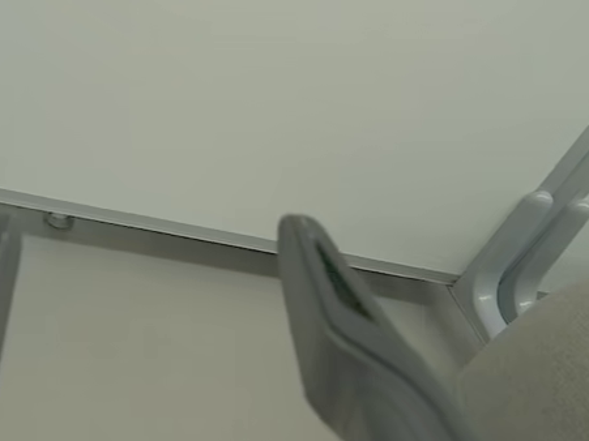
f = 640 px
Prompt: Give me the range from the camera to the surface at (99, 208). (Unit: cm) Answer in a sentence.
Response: It's 72.7 cm away.

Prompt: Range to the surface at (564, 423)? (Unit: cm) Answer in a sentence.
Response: It's about 58.7 cm away.

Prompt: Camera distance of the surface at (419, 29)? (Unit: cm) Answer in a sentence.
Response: Its depth is about 69.3 cm.

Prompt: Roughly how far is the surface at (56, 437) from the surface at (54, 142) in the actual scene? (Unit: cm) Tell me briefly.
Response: Around 30.5 cm.

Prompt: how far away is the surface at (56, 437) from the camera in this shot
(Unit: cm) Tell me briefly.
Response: 57.2 cm or so.

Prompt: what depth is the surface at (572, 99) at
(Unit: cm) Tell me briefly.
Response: Depth: 81.1 cm.

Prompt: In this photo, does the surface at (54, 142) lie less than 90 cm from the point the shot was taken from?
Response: yes

